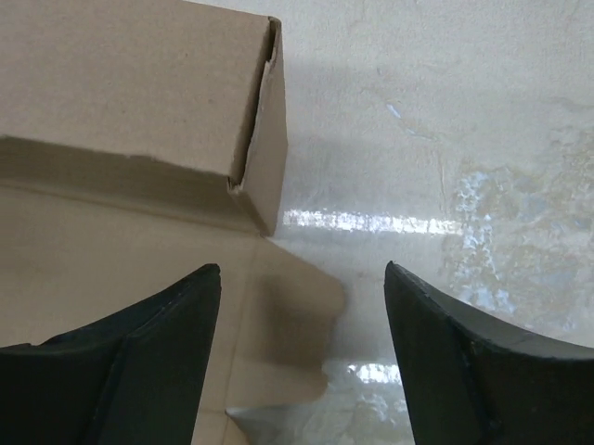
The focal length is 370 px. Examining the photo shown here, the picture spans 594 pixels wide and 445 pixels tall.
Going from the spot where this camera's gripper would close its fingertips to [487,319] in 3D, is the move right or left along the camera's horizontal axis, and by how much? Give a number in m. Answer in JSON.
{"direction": "right", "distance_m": 0.046}

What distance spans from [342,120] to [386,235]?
0.07 meters

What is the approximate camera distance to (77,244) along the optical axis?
0.611ft

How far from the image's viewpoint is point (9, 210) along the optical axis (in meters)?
0.19

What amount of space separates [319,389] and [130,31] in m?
0.17

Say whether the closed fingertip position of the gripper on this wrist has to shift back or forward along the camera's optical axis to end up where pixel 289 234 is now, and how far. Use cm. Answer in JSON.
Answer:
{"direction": "forward", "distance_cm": 3.9}

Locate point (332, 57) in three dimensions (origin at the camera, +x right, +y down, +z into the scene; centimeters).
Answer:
(1.5, -9.3, 19.6)

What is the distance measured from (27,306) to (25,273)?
0.65 inches

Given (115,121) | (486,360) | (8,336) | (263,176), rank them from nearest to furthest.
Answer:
(486,360) < (115,121) < (263,176) < (8,336)

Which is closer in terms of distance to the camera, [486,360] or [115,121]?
[486,360]

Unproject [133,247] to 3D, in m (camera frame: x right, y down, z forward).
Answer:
(-0.088, 0.010, 0.186)

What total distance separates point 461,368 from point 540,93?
184 millimetres

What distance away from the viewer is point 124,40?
0.324 ft

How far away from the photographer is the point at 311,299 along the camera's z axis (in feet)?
0.61

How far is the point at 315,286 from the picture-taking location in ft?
0.61

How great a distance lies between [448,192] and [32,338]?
0.23 metres

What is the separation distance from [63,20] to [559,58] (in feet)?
0.76

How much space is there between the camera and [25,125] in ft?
0.30

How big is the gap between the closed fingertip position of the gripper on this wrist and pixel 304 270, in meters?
0.04

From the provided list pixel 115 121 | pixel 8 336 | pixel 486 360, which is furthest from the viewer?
pixel 8 336

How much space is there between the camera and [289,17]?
0.20m

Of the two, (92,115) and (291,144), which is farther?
(291,144)

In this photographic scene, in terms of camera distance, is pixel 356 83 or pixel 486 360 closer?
pixel 486 360

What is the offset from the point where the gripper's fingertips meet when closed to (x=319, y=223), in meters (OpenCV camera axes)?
(0.009, -0.020, 0.039)

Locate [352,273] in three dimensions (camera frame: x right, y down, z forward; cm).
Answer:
(2.4, 2.3, 18.7)

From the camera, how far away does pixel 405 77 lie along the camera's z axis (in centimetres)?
19.6

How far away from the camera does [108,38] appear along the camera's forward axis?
99 mm
